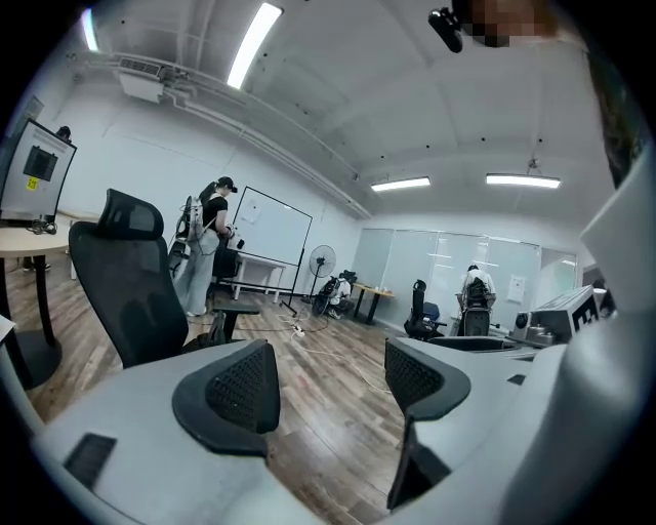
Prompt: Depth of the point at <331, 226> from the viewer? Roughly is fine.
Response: 164 inches

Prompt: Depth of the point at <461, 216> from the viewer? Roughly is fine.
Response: 111 inches

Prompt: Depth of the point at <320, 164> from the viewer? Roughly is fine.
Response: 136 inches

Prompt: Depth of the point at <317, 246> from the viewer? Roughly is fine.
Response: 154 inches

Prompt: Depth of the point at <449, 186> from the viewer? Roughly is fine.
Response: 123 inches

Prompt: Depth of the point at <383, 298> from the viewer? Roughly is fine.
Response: 145 inches

